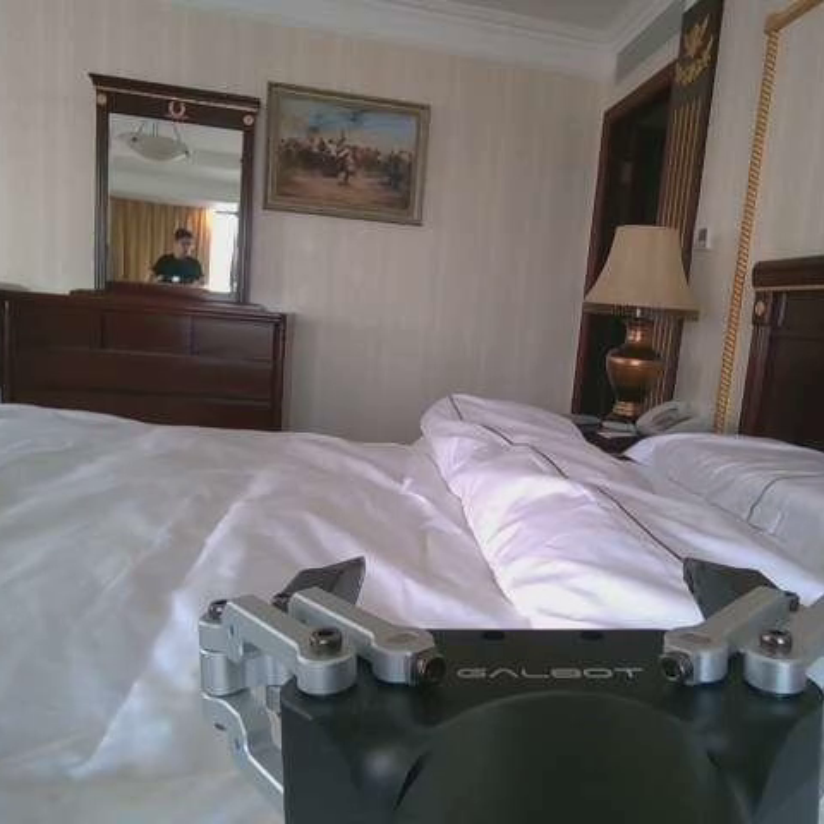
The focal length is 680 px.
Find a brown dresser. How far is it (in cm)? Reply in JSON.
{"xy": [145, 352], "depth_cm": 290.5}
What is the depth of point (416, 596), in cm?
76.6
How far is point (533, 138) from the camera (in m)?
3.581
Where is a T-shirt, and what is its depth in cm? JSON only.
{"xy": [175, 270], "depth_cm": 329.5}
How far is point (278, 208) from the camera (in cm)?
336.6
